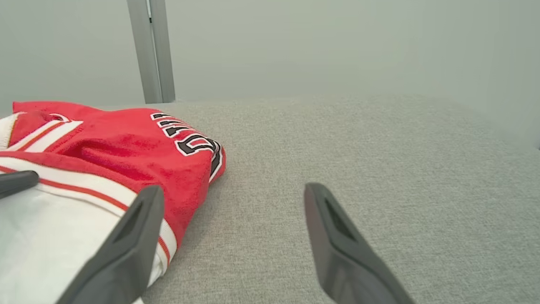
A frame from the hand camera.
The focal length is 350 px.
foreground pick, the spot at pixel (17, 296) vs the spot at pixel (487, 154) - the spot at pixel (17, 296)
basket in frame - no
